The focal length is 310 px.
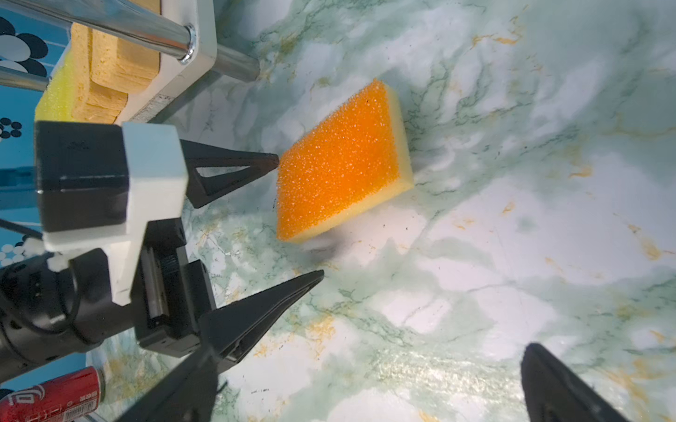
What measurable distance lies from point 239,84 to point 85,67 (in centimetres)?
15.5

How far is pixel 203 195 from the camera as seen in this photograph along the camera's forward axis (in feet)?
0.85

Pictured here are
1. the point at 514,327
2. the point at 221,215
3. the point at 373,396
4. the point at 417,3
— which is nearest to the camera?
the point at 514,327

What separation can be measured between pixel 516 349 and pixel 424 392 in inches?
2.60

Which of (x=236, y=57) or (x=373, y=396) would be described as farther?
(x=236, y=57)

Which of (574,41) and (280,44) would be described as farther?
(280,44)

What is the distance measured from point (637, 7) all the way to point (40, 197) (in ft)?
0.83

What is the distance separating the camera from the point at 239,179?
26.3 cm

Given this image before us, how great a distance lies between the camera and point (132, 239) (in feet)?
0.49

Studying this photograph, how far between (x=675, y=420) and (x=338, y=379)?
19.1 centimetres

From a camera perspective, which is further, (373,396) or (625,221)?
(373,396)

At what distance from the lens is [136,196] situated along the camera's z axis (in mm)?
131

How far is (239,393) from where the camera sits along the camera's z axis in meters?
0.33

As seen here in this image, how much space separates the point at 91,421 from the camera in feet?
2.03

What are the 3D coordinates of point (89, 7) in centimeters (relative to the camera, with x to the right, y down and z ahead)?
(-16.1, -12.5, 21.1)

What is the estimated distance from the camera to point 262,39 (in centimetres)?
30.6

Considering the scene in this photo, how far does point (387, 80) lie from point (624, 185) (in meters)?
0.15

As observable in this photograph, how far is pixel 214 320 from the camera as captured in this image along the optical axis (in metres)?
0.18

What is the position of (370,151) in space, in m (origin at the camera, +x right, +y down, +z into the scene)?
(0.021, -0.034, 0.188)

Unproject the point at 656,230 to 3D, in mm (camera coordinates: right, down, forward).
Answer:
(141, 8, 127)

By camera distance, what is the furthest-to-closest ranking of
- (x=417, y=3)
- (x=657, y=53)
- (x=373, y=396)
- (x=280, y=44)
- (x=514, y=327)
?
(x=280, y=44), (x=373, y=396), (x=417, y=3), (x=514, y=327), (x=657, y=53)

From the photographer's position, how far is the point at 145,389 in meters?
0.48
